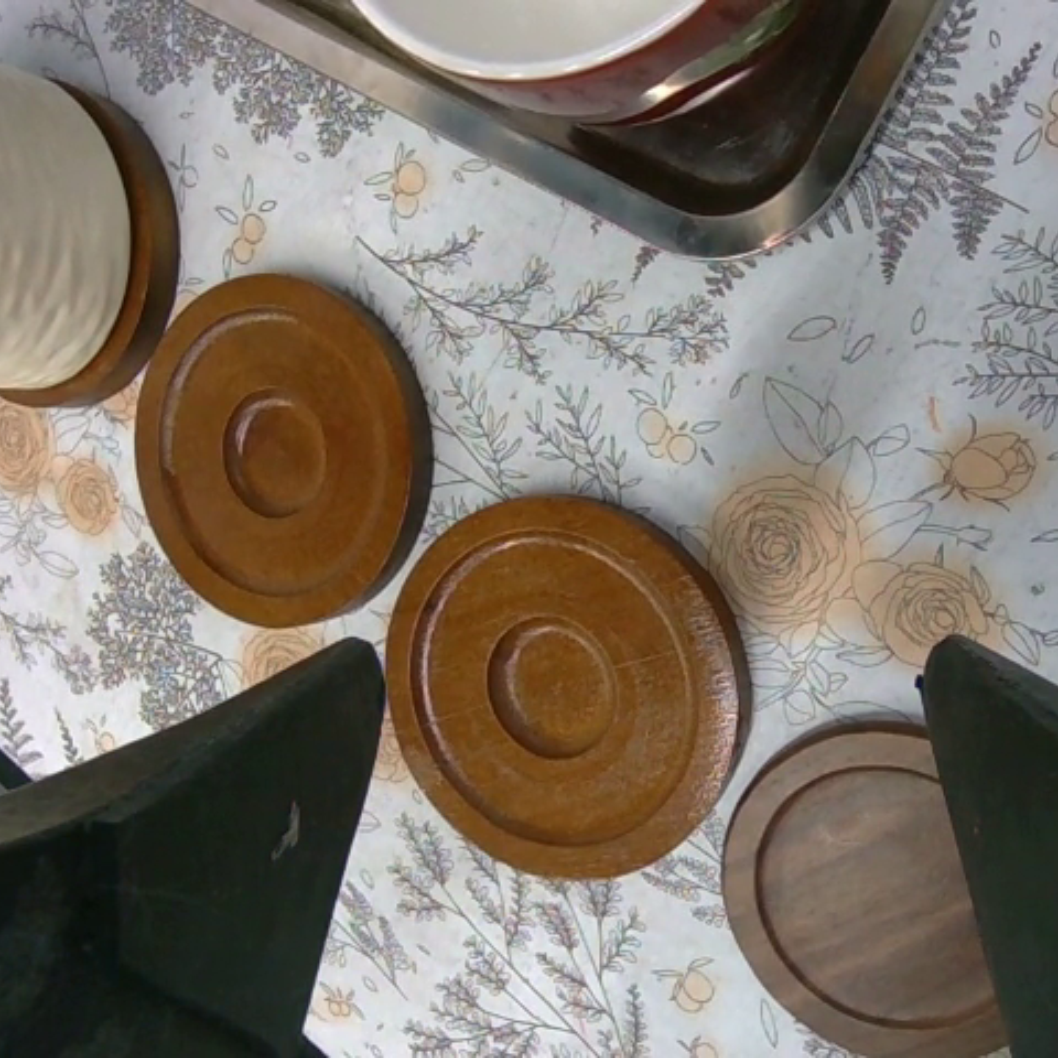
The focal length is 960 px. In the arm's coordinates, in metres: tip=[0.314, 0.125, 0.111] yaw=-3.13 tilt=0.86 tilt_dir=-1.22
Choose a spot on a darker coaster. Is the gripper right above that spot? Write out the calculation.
Darker coaster: at (862, 891)
Going straight down, the gripper lands at: (805, 580)
Error right in the picture ≈ 0.016 m
Error up in the picture ≈ -0.079 m
Picture right, in the arm's axes = (cos(yaw), sin(yaw)) = (cos(-3.13), sin(-3.13)) = (-1.000, -0.012)
Picture up, in the arm's axes = (-sin(yaw), cos(yaw)) = (0.012, -1.000)
Move = error right × picture right + error up × picture up = 0.016 × (-1.000, -0.012) + (-0.079) × (0.012, -1.000) = (-0.017, 0.079) m
Goal = tip + move = (0.314, 0.125) + (-0.017, 0.079) = (0.297, 0.204) m
Length of the move = √((-0.017)² + 0.079²) = 0.081 m
Lined up (within 0.02 m)? 0.081 ≥ 0.02, so no
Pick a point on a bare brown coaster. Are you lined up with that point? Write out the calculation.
Bare brown coaster: at (563, 686)
Going straight down, the gripper lands at: (805, 580)
Error right in the picture ≈ -0.068 m
Error up in the picture ≈ -0.032 m
Picture right, in the arm's axes = (cos(yaw), sin(yaw)) = (cos(-3.13), sin(-3.13)) = (-1.000, -0.012)
Picture up, in the arm's axes = (-sin(yaw), cos(yaw)) = (0.012, -1.000)
Move = error right × picture right + error up × picture up = -0.068 × (-1.000, -0.012) + (-0.032) × (0.012, -1.000) = (0.068, 0.033) m
Goal = tip + move = (0.314, 0.125) + (0.068, 0.033) = (0.382, 0.158) m
Length of the move = √(0.068² + 0.033²) = 0.076 m
Lined up (within 0.02 m)? 0.076 ≥ 0.02, so no
